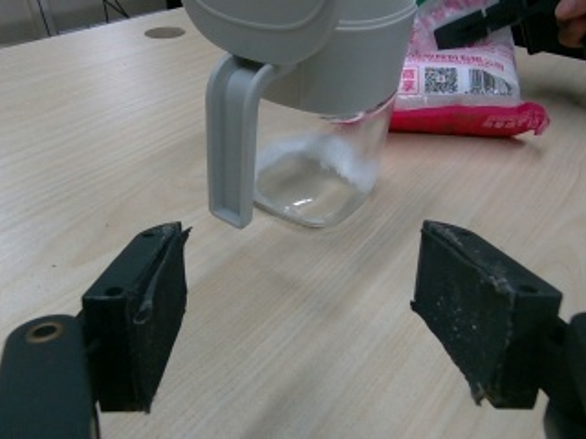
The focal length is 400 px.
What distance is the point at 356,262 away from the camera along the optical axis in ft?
0.651

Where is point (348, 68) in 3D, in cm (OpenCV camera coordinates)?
(2.2, -5.9, 15.7)

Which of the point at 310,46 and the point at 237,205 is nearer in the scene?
the point at 310,46

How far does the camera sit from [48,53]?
1.309 ft

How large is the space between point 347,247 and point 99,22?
1.684 meters

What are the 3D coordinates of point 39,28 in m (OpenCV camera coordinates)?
(-0.908, -0.686, 1.365)

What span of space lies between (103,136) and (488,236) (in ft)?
0.842

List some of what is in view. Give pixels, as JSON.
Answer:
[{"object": "jar", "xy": [323, 138]}]

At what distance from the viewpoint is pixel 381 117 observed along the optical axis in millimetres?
200

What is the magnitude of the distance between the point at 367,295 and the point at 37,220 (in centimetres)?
17.7

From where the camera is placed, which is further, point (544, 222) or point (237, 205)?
point (544, 222)

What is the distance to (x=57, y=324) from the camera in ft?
0.213

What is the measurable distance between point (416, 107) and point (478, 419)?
0.687 ft

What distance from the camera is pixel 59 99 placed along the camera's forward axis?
31.7cm

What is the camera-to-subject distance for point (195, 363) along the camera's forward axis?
5.99 inches

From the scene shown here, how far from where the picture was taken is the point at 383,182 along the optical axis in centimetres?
25.2

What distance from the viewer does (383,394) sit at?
5.86 inches

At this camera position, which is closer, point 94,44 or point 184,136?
point 184,136
